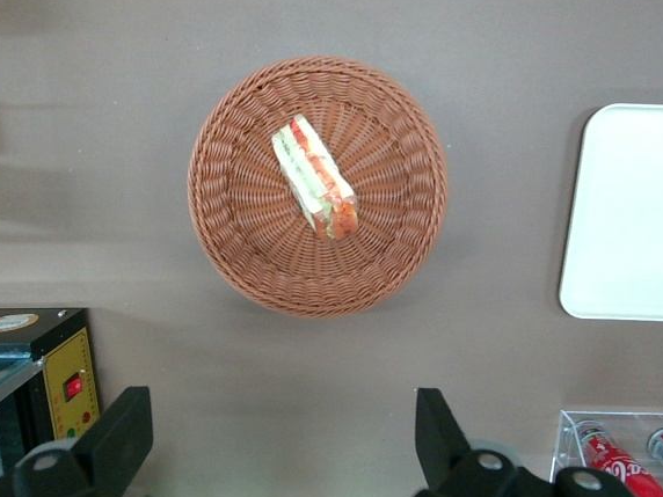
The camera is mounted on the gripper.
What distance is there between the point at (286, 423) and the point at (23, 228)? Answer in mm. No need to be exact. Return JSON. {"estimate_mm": 438}
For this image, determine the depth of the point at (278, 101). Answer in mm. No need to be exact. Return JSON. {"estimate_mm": 520}
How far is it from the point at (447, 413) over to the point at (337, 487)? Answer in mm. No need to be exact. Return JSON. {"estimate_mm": 598}
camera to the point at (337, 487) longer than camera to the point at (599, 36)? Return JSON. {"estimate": true}
